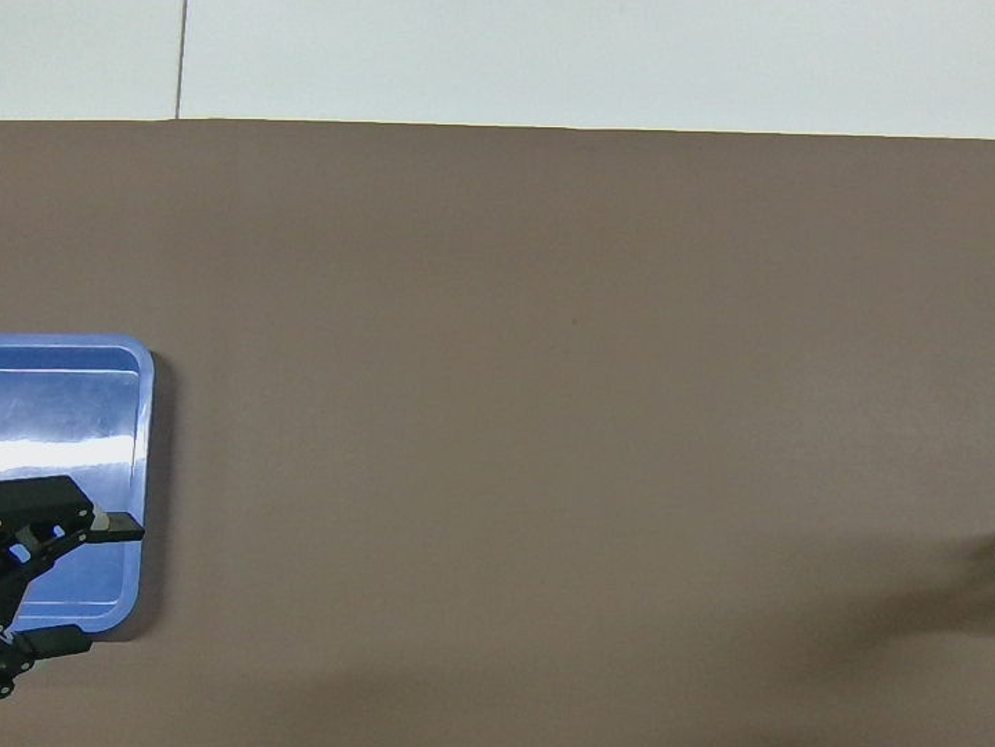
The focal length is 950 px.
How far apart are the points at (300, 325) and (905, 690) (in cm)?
65.7
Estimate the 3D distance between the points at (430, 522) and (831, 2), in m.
0.665
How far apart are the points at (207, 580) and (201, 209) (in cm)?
36.2
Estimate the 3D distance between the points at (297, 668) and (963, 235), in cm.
75.7
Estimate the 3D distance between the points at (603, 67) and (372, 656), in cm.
61.6
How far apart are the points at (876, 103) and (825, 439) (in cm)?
34.7
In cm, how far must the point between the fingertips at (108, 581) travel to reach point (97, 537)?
5.8
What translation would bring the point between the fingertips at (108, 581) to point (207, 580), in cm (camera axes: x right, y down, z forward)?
-3.0, 2.1, 24.5
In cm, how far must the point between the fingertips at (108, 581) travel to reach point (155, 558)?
25.3
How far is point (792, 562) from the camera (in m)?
0.877
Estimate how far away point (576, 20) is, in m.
0.956
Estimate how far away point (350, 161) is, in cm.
92.9
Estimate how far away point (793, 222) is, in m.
0.929
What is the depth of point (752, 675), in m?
0.861
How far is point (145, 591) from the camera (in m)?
0.856
